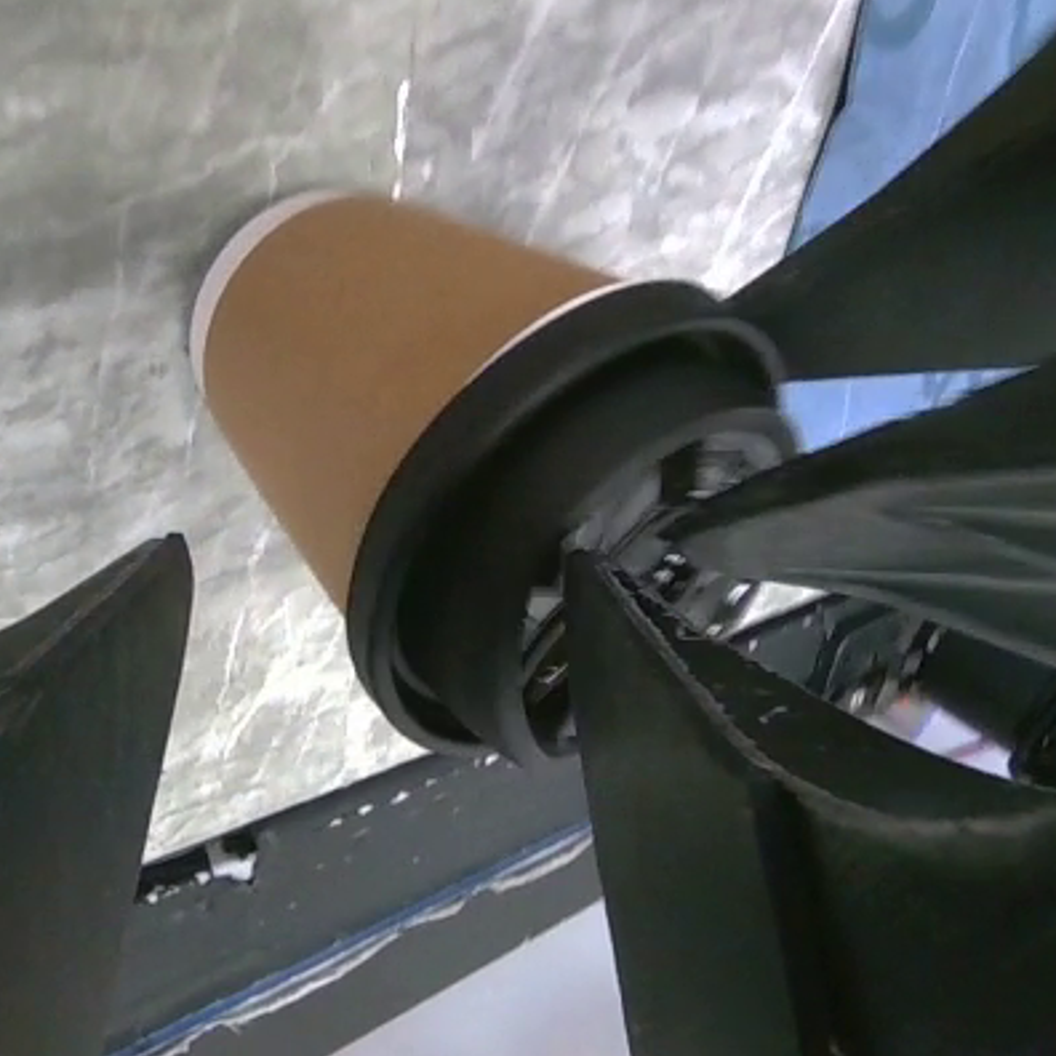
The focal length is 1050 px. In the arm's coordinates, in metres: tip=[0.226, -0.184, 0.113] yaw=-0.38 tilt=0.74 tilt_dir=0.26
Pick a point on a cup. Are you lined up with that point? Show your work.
Cup: pixel (366, 345)
Going straight down, the gripper lands at: (362, 558)
Error right in the picture ≈ 0.019 m
Error up in the picture ≈ 0.020 m
Picture right, in the arm's axes = (cos(yaw), sin(yaw)) = (cos(-0.38), sin(-0.38)) = (0.929, -0.371)
Picture up, in the arm's axes = (-sin(yaw), cos(yaw)) = (0.371, 0.929)
Move = error right × picture right + error up × picture up = 0.019 × (0.929, -0.371) + 0.020 × (0.371, 0.929) = (0.025, 0.012) m
Goal = tip + move = (0.226, -0.184) + (0.025, 0.012) = (0.251, -0.172) m
Length of the move = √(0.025² + 0.012²) = 0.028 m
Lined up (within 0.02 m)? 0.028 ≥ 0.02, so no
